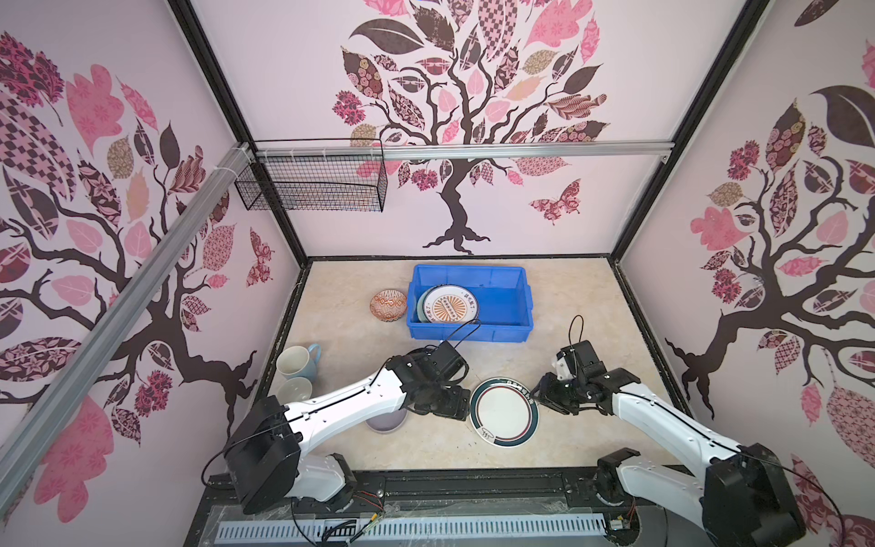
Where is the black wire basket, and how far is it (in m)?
(272, 183), 0.993 m
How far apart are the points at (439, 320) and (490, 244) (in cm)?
38.5
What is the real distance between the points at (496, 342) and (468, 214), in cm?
45.5
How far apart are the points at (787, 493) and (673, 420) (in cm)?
13.5
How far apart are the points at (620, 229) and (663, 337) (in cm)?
41.1
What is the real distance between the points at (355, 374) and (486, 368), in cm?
37.6
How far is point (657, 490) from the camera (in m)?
0.56
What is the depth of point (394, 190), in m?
1.06
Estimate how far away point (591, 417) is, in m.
0.87
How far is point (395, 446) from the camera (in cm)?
82.5
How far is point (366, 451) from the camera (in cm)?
82.0
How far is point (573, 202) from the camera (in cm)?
112.5
